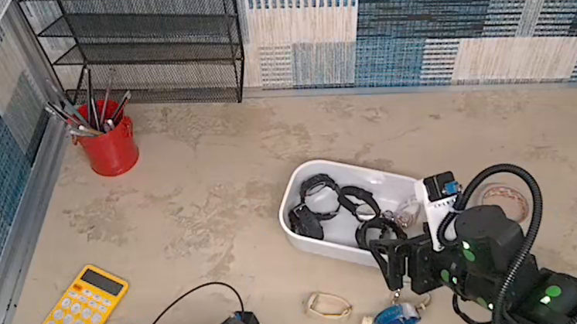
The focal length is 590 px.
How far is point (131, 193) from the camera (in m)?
1.089
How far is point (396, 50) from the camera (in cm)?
120.4
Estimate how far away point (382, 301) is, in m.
0.937
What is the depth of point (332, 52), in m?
1.205
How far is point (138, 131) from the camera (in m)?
1.169
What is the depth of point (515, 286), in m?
0.624
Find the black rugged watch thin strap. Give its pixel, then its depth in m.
(320, 194), 1.069 m
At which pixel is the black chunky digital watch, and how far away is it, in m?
(303, 222), 0.962 m
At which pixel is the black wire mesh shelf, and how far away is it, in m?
(140, 13), 1.121 m
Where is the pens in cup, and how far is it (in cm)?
(89, 120), 106.7 cm
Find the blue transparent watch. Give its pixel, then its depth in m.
(394, 322), 0.854 m
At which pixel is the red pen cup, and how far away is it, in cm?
(114, 152), 110.3 cm
